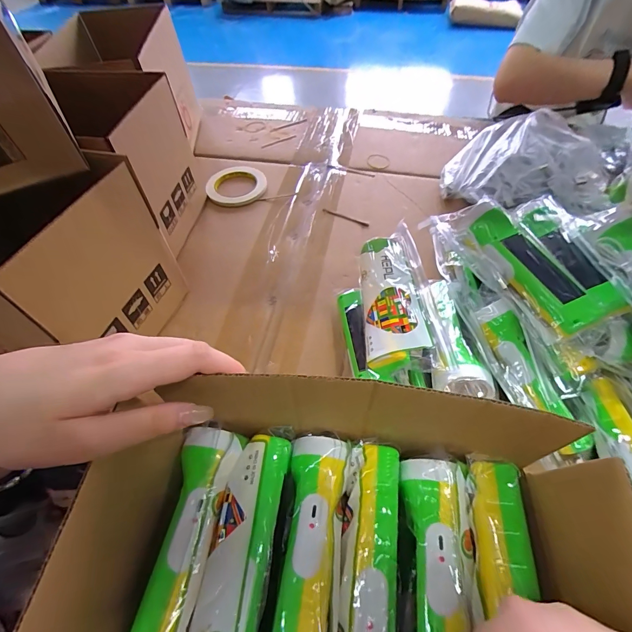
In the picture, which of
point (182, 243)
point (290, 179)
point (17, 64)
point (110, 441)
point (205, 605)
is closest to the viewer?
point (110, 441)

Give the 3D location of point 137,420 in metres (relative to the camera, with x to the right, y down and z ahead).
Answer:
(-0.098, 0.058, 0.189)

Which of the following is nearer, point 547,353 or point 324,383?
point 324,383

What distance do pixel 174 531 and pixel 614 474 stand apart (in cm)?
26.2

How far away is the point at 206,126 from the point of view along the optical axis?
0.778 metres

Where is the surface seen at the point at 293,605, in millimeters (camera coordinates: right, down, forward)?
(-14, 181, 214)

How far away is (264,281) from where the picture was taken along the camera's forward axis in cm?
50.6

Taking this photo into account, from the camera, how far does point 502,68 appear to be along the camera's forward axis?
2.184ft

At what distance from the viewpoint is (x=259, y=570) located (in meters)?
0.224

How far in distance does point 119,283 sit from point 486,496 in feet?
1.307

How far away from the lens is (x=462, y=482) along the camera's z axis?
24.6 centimetres

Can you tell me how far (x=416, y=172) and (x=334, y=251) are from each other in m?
0.271

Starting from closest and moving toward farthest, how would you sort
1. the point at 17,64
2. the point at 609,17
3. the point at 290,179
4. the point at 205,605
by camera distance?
1. the point at 205,605
2. the point at 17,64
3. the point at 290,179
4. the point at 609,17

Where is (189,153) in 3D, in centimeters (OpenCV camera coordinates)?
(-20.4, -26.2, 55.5)

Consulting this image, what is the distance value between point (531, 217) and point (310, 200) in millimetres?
347

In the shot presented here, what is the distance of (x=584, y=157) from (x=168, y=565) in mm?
716

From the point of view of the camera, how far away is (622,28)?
72.7cm

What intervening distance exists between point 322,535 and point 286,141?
28.61 inches

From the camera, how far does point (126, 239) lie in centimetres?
36.4

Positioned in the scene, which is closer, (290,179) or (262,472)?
(262,472)

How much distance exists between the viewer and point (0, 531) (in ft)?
0.730

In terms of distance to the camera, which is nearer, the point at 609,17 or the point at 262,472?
the point at 262,472

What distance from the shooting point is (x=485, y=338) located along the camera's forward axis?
1.196 ft
